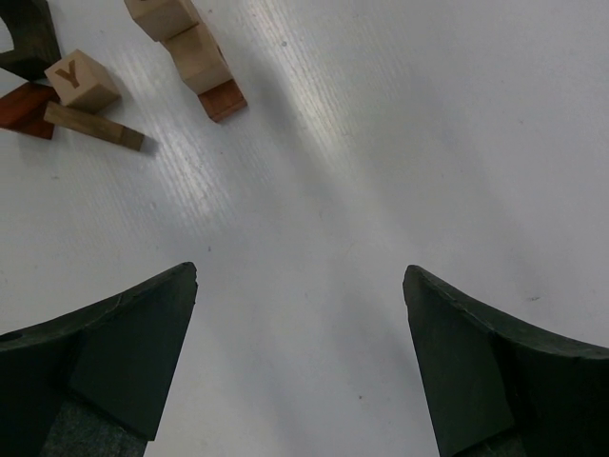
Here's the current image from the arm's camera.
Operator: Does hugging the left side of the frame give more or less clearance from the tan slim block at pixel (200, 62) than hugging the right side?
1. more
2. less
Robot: 2
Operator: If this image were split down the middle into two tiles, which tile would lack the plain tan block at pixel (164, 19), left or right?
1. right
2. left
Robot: 1
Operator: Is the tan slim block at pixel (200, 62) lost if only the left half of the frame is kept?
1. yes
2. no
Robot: 2
